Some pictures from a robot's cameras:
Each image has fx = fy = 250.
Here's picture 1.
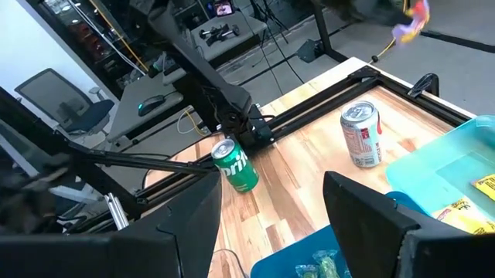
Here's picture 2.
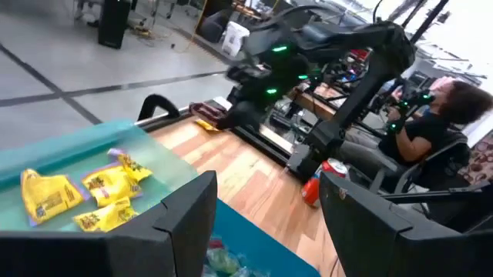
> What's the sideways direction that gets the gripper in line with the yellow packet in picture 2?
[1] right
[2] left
2
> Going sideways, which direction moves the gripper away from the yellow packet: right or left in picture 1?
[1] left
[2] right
1
